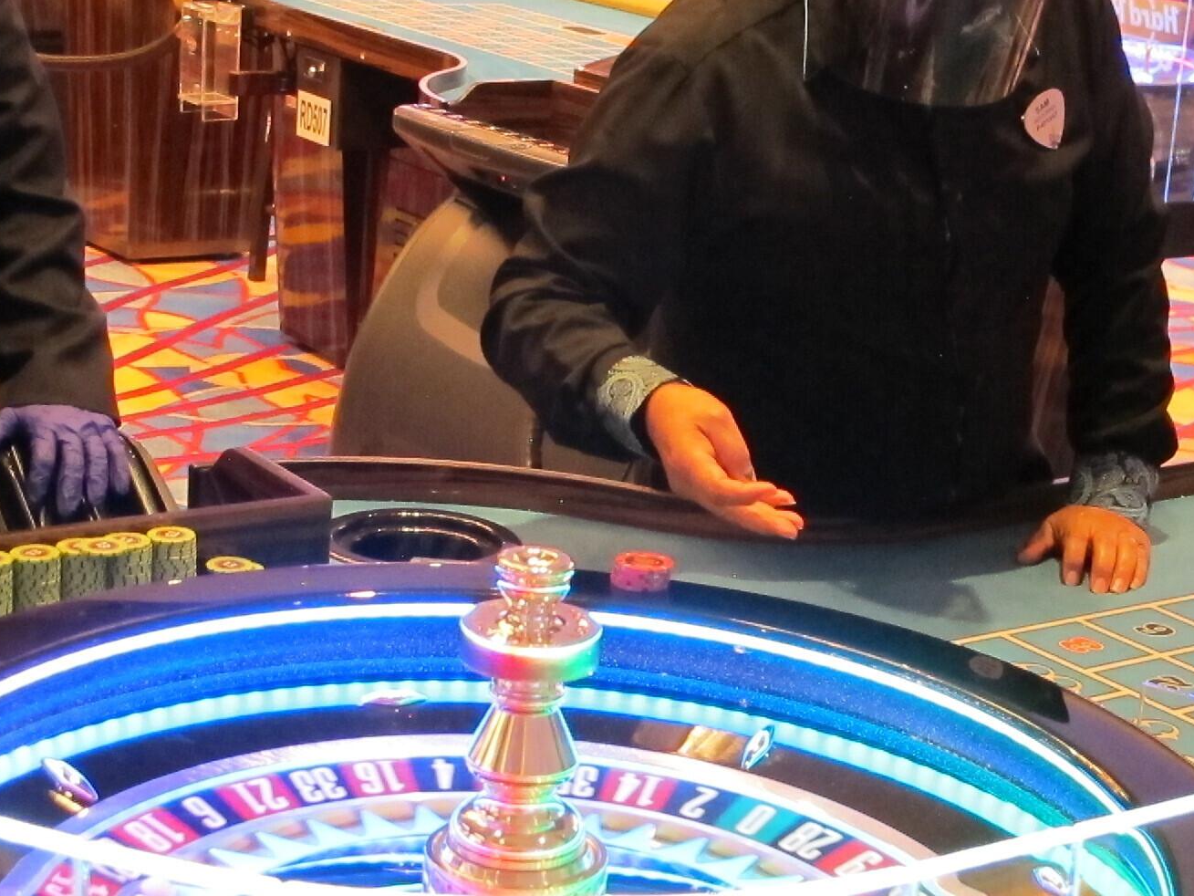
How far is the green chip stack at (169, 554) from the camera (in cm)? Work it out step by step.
Opposite edges: (172, 525), (172, 582)
Real span ~ 3.3 cm
Span in the image = 582 - 525 = 57 px
Focal length ~ 2100 px
Distance = focal length * real span / span in the image = 2100 * 3.3 / 57 = 121.6 cm
